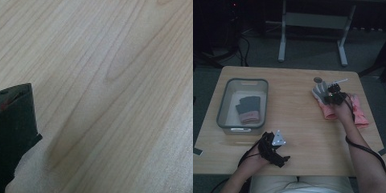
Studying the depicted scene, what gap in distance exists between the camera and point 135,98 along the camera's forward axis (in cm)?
11.3

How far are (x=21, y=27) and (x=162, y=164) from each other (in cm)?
10.9

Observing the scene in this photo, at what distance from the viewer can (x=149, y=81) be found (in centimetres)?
11.5

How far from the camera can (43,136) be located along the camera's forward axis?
0.112 meters

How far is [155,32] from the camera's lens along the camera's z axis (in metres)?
0.125

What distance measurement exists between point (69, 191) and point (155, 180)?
0.122 feet

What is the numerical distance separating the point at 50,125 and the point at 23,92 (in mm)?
33

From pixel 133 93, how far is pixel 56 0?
79mm

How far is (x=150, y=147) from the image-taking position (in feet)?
0.338

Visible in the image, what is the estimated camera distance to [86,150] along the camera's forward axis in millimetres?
107

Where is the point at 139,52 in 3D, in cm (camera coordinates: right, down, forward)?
(2.3, -2.4, 12.2)

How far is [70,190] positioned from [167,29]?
9.6cm

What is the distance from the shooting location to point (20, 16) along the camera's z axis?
0.142 meters

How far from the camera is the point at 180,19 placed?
0.414 feet

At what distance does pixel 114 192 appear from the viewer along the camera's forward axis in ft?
0.323

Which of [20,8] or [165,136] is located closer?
[165,136]

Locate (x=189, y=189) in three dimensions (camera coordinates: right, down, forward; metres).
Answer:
(0.040, 0.040, 0.095)

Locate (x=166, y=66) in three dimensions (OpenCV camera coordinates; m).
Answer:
(0.037, -0.016, 0.117)

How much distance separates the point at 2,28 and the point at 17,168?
0.082m

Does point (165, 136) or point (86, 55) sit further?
point (86, 55)
